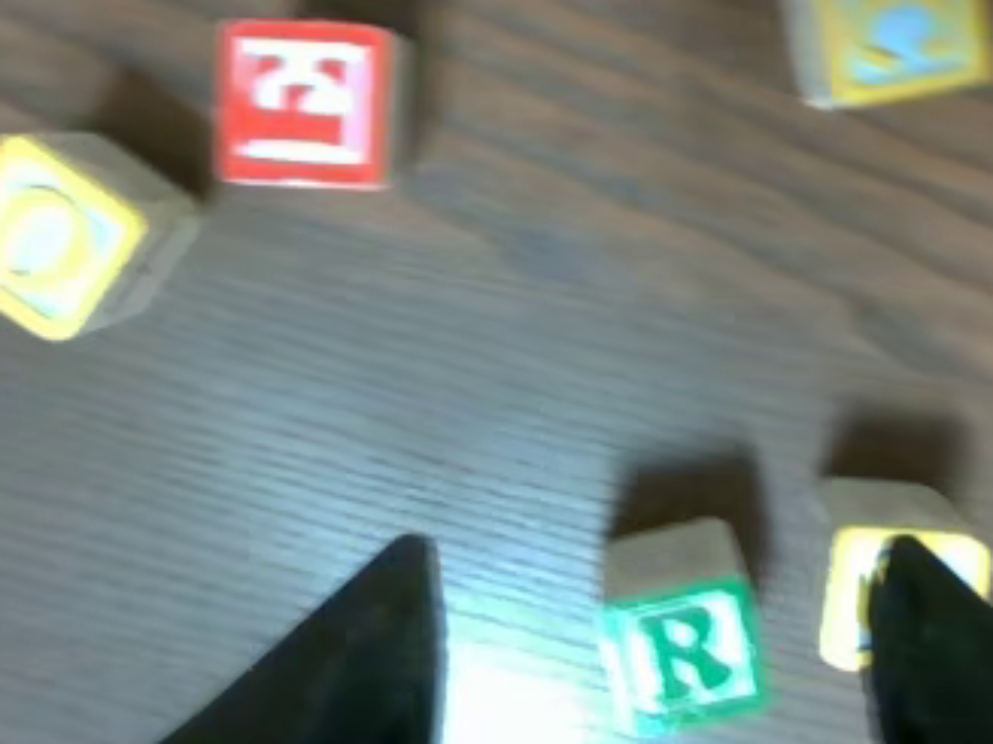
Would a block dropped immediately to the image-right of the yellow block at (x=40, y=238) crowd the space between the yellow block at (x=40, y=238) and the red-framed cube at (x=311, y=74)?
Yes.
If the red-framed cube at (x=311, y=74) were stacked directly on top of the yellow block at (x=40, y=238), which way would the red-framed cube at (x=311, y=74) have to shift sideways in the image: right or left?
Left.
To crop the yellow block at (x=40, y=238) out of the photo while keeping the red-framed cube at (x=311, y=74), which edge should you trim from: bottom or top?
Bottom.
